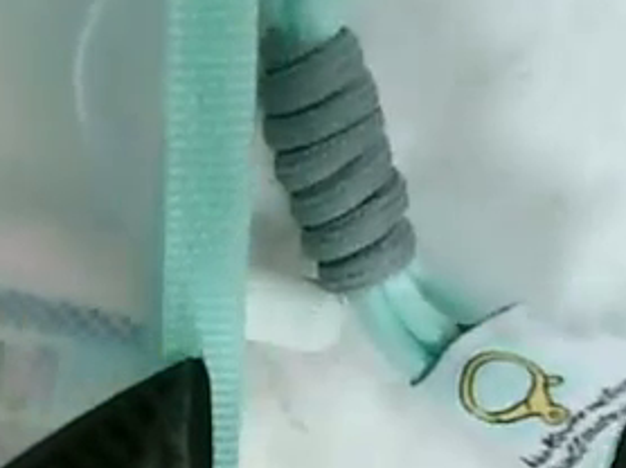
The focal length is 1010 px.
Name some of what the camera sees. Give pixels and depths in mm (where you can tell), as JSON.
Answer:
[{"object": "teal binding", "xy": [210, 28], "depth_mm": 124}, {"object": "cord", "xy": [329, 151]}]

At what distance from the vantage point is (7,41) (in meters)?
0.15

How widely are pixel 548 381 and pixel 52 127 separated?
8.5cm

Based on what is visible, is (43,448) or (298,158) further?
(298,158)

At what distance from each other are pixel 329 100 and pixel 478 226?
35 mm

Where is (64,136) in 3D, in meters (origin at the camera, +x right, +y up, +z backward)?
(-0.038, 0.015, -0.153)

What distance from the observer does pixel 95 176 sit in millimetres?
155

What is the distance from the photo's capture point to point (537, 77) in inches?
6.09

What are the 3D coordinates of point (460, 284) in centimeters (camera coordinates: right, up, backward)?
(2.4, -0.8, -16.4)

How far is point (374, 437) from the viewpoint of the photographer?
6.74 inches

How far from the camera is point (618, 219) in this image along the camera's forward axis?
0.16 meters

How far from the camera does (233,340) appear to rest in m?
0.13

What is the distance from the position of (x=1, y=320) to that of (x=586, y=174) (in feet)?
0.31

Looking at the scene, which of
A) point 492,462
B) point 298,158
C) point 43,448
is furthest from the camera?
point 492,462

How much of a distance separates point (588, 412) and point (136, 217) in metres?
0.08

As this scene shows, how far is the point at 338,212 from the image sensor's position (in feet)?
0.48

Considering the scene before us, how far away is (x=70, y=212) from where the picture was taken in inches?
6.12

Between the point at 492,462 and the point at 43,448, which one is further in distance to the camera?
the point at 492,462
